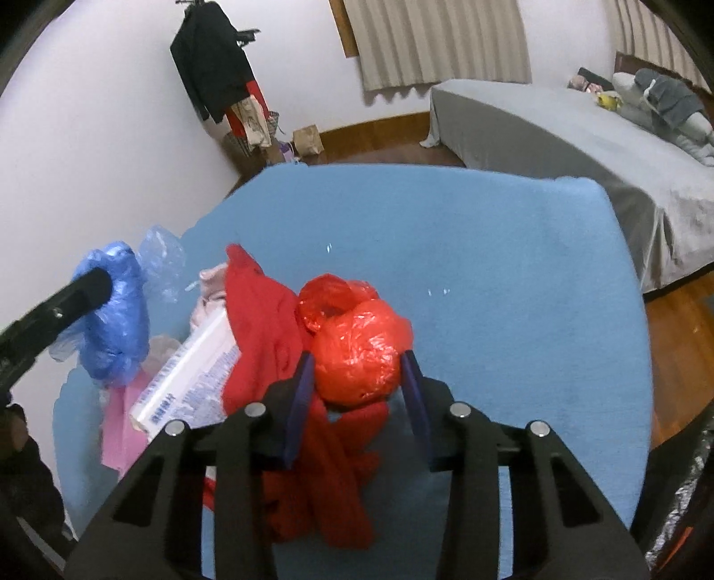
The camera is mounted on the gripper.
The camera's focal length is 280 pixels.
The balled red plastic bag @ (357, 348) is how far from the camera?

11.9 centimetres.

Please determine how far apart the balled red plastic bag @ (357, 348) and the spot at (339, 77) are.

231.5 centimetres.

Let me know the depth of the mat @ (491, 290).

17.2 centimetres.

Looking at this photo, is the red cloth @ (268, 321) or the white printed packet @ (192, 379) farther from where the picture was taken?

The red cloth.

How big is the depth gap between the spot at (320, 125) and the spot at (400, 72)?

38.7 centimetres.

Work out how far the spot at (400, 72) is from the red cloth @ (268, 321).

228.7 centimetres.

